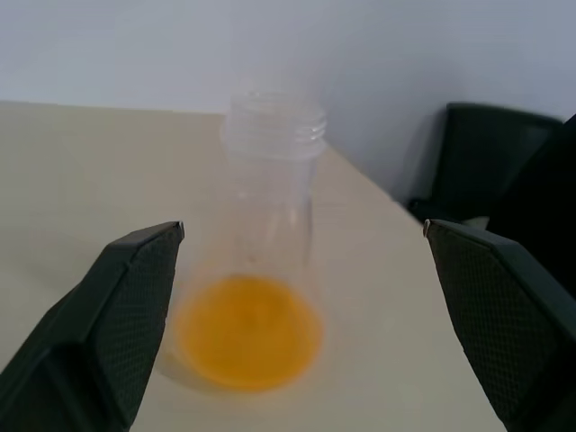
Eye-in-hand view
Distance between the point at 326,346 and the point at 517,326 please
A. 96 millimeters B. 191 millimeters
B. 191 millimeters
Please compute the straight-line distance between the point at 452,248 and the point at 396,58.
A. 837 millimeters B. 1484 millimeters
A. 837 millimeters
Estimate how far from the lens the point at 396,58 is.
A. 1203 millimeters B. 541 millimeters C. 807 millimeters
C. 807 millimeters
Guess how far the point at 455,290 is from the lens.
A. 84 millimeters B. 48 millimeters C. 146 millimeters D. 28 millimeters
A. 84 millimeters
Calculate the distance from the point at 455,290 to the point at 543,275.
21 millimeters
